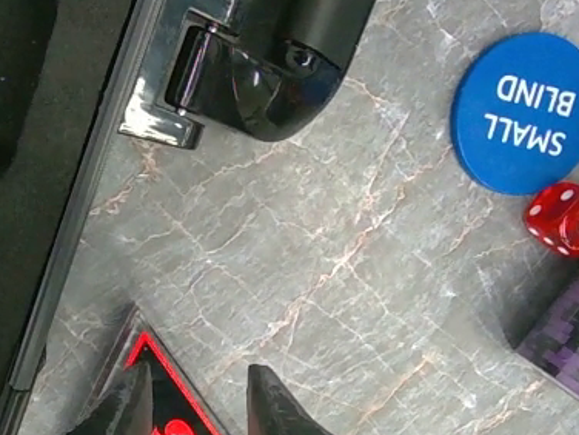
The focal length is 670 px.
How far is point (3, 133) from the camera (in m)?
0.155
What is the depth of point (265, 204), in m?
0.202
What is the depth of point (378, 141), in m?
0.202
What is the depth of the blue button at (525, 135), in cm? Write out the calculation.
Actual span: about 4.8 cm
Opposite edges: (525, 34), (525, 193)
Apparent span = 193 - 34 = 159 px
Depth = focal length * actual span / apparent span = 670 * 4.8 / 159 = 20.2 cm
